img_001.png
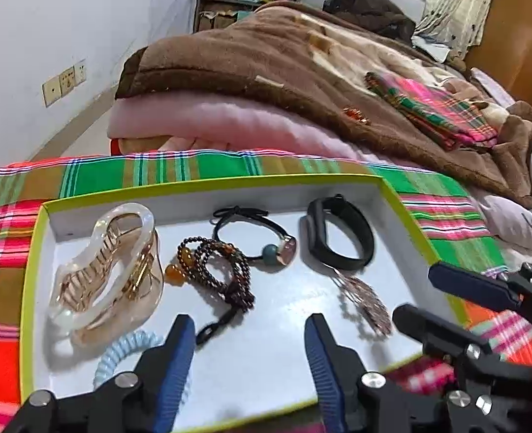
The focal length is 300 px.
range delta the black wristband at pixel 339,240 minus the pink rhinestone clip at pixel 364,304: 4.0 cm
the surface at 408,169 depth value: 35.2 cm
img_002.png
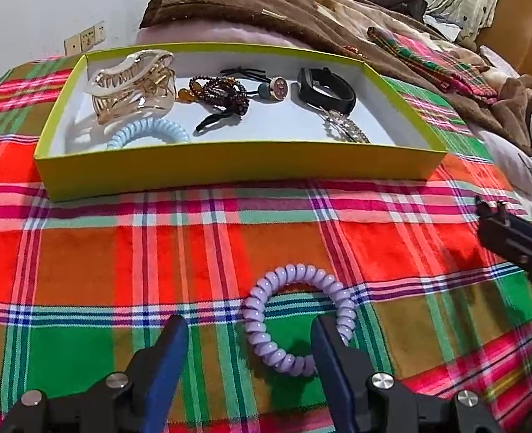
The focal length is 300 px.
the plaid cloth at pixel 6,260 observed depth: 11.3 cm
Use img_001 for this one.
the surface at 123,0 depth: 99.3 cm
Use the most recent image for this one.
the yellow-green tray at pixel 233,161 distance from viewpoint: 16.1 cm
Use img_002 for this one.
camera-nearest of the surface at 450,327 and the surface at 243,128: The surface at 450,327
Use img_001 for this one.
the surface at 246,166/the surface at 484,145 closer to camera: The surface at 246,166
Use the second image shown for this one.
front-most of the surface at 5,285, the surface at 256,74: The surface at 5,285
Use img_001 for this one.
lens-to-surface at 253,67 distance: 41.1 cm
